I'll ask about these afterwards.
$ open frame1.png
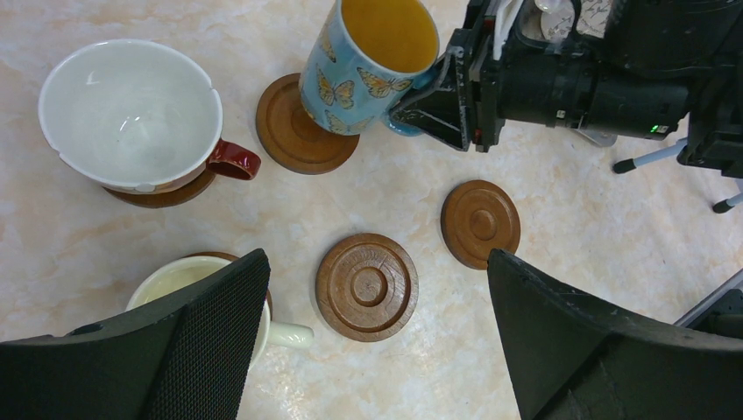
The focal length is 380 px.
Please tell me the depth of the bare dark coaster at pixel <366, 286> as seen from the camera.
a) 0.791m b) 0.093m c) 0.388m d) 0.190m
c

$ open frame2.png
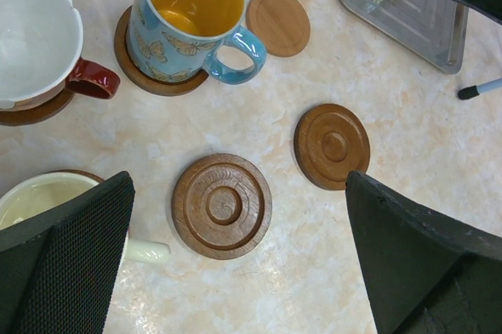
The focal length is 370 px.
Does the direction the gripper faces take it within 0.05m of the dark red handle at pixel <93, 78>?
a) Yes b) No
b

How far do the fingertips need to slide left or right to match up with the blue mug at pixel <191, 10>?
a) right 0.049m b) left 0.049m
b

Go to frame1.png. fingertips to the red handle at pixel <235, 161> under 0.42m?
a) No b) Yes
b

